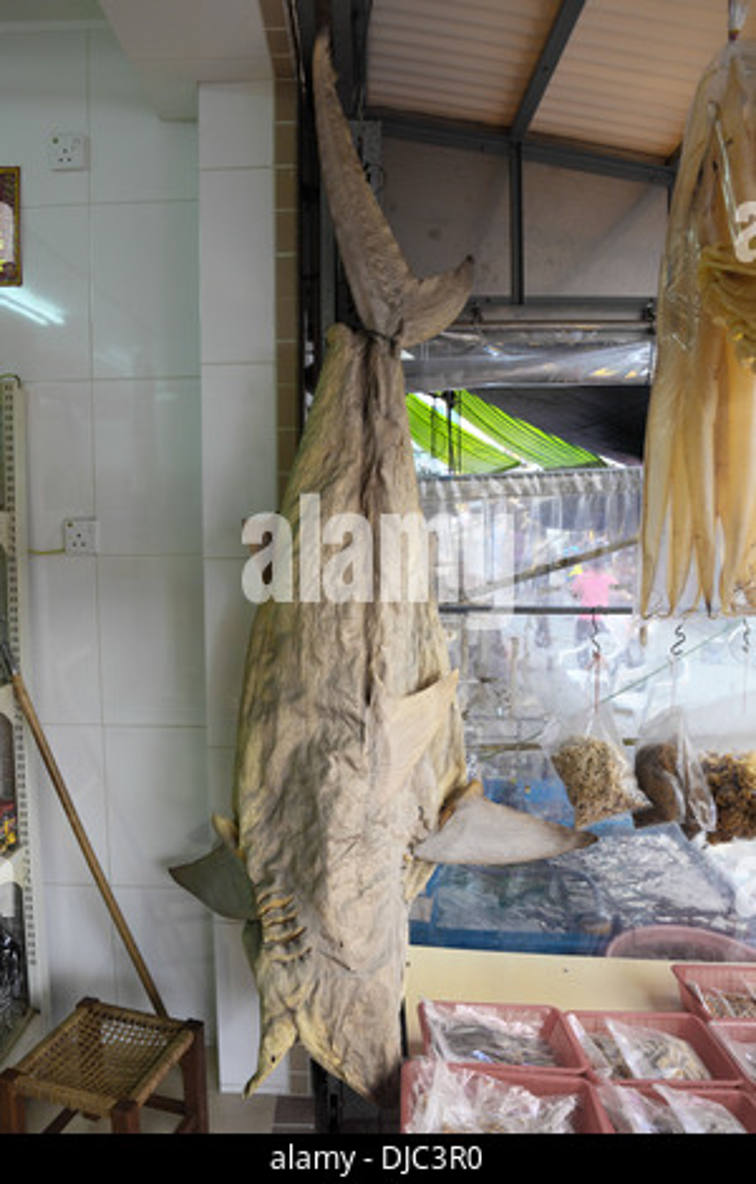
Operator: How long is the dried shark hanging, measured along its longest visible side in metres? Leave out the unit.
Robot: 1.87
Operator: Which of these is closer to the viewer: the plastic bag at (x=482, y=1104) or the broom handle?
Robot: plastic bag
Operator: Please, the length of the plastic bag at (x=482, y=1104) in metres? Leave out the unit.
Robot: 0.28
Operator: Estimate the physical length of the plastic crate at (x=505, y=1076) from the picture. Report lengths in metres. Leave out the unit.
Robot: 0.35
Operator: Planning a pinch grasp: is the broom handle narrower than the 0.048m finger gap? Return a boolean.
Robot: true
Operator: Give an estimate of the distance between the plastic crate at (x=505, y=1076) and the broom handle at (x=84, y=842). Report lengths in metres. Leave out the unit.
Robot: 1.09
